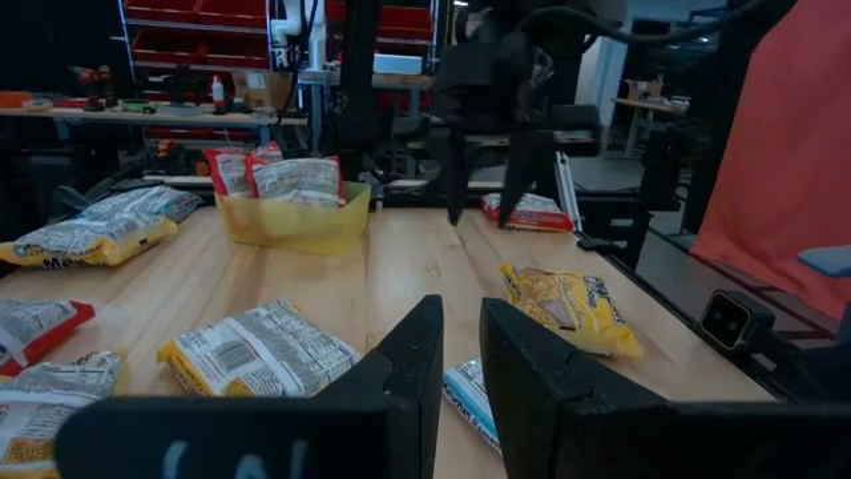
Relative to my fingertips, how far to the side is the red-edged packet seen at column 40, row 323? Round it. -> 33 cm left, more or less.
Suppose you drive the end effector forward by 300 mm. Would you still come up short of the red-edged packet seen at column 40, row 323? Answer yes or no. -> No.
